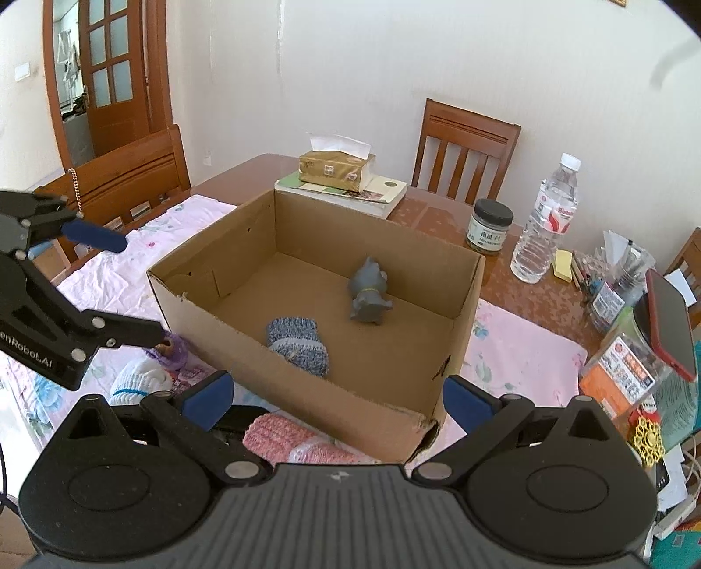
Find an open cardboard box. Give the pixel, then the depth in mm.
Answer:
(307, 394), 238 mm

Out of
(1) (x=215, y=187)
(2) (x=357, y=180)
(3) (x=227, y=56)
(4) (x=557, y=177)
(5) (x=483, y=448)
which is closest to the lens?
(5) (x=483, y=448)

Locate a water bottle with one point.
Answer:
(548, 223)

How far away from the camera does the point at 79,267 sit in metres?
0.438

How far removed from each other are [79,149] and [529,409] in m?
2.946

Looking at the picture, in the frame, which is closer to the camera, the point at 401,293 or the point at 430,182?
the point at 401,293

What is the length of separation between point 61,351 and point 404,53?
4.601 ft

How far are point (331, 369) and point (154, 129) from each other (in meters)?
2.185

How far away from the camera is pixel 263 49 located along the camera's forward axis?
4.005 feet

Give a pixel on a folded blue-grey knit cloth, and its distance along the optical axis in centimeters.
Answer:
(298, 346), 30.7 centimeters

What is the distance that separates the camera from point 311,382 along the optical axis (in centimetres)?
22.1

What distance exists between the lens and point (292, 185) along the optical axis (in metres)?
0.614

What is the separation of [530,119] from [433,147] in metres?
0.419

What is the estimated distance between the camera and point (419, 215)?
60.1 cm

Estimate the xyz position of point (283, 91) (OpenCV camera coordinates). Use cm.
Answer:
(-27.3, -102.2, 134.2)

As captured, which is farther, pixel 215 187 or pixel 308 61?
pixel 308 61

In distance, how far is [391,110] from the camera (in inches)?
47.00

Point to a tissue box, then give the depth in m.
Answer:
(338, 169), 0.579 m

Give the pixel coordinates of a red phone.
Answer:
(670, 324)

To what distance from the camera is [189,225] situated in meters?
0.521

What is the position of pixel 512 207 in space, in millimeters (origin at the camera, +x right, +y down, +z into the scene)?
(715, -385, 1177)

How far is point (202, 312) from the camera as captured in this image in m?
0.245

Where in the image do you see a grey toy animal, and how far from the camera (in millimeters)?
(370,293), 370 millimeters
